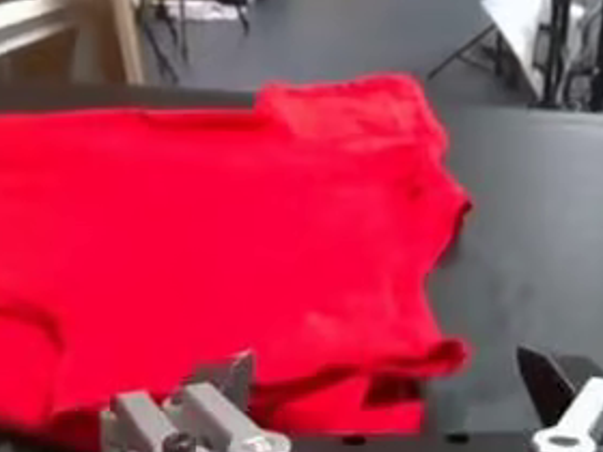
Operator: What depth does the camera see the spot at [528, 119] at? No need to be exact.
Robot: 22 inches
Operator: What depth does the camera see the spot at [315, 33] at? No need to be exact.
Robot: 170 inches
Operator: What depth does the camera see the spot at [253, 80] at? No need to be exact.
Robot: 139 inches
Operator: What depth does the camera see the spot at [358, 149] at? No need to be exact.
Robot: 19 inches
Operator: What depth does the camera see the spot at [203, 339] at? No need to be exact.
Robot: 12 inches
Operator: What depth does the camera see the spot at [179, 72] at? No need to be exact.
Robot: 145 inches
